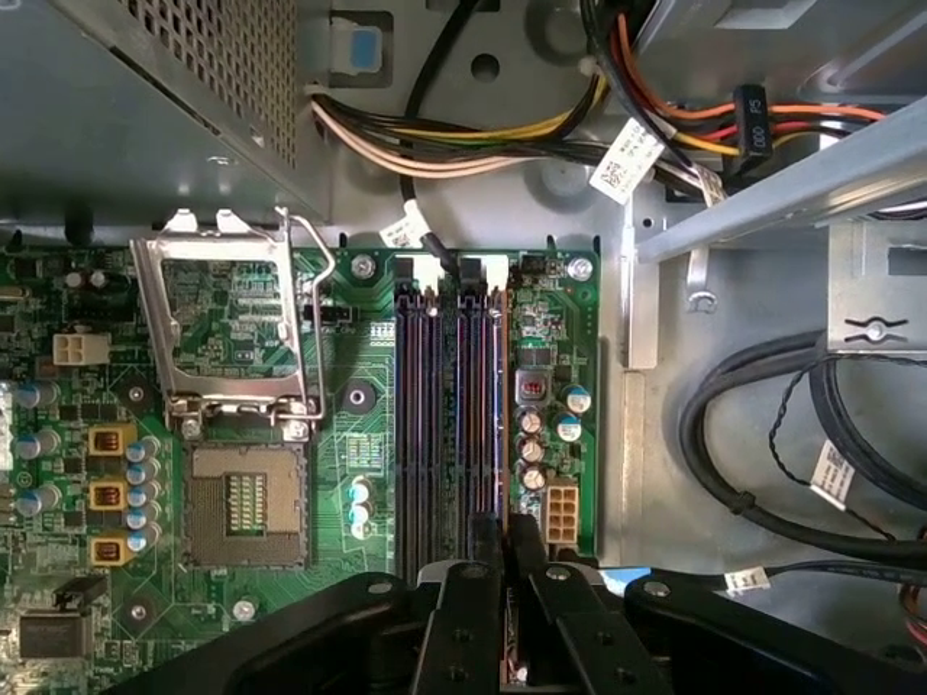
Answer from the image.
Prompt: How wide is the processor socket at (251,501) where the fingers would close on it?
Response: 4 centimeters

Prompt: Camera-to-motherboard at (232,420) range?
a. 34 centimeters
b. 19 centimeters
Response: b. 19 centimeters

